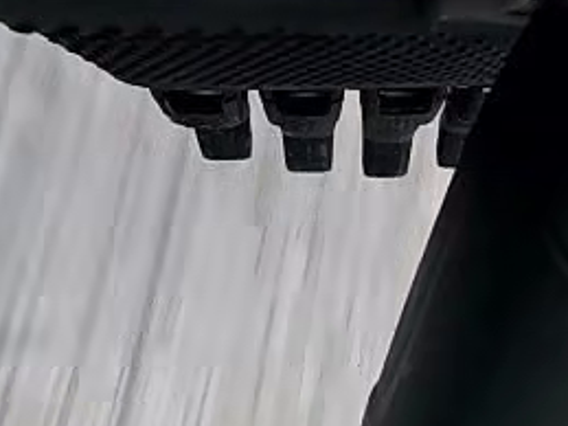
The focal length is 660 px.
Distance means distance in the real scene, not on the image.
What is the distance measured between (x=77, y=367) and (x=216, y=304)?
17.4 centimetres

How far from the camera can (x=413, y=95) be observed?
11.4 centimetres

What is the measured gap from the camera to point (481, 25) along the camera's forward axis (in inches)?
2.53

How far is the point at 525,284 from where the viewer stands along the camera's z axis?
0.185 ft

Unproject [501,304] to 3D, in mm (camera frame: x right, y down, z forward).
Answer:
(20, 8, 59)

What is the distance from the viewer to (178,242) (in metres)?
0.740

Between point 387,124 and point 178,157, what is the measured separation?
63.3 centimetres

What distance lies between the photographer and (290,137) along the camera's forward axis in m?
0.142

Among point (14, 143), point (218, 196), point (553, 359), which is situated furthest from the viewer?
point (218, 196)

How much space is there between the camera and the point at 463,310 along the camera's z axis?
6.3 centimetres

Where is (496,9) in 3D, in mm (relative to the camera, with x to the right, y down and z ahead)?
(20, -19, 61)

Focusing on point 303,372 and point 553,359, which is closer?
point 553,359

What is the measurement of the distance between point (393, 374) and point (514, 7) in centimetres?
4.1

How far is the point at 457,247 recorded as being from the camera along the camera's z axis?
0.209ft

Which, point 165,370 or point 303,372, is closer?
point 165,370

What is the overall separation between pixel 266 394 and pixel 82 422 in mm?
244

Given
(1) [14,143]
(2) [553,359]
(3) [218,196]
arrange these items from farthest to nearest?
(3) [218,196]
(1) [14,143]
(2) [553,359]

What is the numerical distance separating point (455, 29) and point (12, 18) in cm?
4.5

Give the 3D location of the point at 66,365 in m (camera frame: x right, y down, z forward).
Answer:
(-0.200, 0.142, 0.644)

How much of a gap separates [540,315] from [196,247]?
71.0 centimetres

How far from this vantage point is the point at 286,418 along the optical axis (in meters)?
0.850

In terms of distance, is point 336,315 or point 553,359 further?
point 336,315

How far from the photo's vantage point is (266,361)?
0.830 meters
